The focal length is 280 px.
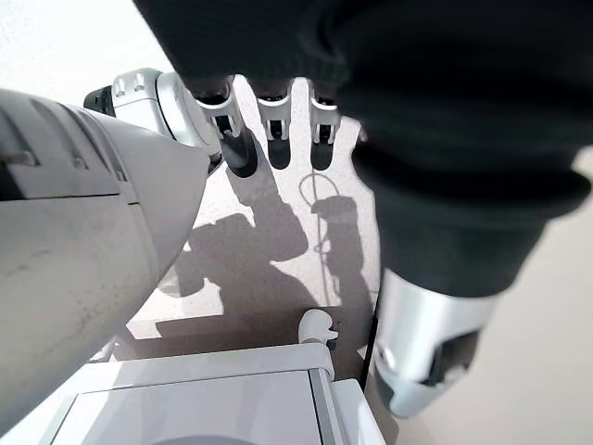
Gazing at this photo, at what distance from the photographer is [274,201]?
0.678 m

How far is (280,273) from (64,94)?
22.57 inches

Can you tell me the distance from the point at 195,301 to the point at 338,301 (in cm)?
38.8

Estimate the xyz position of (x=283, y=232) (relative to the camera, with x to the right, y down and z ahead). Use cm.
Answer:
(-1.7, -2.8, 70.7)

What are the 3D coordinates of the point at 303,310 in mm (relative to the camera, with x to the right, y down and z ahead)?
(35, 186, 785)

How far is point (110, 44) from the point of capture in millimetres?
519

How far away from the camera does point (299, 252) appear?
2.391 ft

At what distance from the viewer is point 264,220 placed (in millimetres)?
693

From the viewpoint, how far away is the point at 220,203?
67.2 cm

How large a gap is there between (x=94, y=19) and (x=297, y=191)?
47.8 cm

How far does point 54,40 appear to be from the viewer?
51.0 cm

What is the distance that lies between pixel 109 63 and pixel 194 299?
53.5cm

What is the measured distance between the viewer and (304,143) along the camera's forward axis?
63.4 centimetres

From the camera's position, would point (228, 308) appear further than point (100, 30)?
Yes

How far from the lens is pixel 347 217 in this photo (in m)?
0.705

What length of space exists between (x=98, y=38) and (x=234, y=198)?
36.7 cm

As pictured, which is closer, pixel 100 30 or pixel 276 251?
pixel 100 30

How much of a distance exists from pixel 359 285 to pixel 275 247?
0.828 feet

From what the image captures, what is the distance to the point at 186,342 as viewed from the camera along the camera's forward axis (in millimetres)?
803

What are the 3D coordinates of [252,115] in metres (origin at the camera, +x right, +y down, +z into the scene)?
(-0.080, -0.265, 0.595)

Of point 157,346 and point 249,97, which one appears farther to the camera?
point 157,346
